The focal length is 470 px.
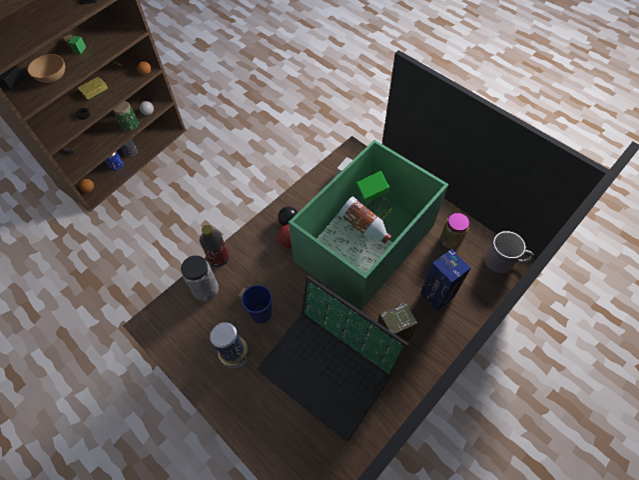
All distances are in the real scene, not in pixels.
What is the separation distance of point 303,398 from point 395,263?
1.498 ft

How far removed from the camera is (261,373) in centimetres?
127.5

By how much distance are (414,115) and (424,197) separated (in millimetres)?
452

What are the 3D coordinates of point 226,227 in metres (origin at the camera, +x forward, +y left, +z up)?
(2.328, 0.459, 0.061)

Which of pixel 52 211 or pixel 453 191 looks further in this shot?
pixel 52 211

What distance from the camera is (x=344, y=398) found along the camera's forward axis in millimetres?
1235

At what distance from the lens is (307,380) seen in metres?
1.260

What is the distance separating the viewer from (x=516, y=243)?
1.405 metres

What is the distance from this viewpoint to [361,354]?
1283 mm

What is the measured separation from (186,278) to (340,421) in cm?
55.2

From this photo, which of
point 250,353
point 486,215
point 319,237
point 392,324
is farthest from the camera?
point 486,215

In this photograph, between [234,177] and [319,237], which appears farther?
[234,177]

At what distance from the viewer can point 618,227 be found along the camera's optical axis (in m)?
2.299

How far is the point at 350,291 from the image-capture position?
1.309 m

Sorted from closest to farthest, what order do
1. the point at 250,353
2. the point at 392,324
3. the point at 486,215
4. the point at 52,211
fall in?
1. the point at 392,324
2. the point at 250,353
3. the point at 486,215
4. the point at 52,211

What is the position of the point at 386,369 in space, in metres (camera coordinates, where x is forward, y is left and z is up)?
(1.249, -0.178, -0.341)

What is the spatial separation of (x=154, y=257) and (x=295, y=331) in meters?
1.177

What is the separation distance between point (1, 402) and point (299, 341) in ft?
4.657

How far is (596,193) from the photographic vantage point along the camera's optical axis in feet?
3.062

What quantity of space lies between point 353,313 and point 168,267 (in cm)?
131.1

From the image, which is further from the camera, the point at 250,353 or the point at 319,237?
the point at 319,237

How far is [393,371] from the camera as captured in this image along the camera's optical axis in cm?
123.4

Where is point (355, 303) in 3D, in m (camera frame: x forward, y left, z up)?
(1.347, -0.104, -0.180)
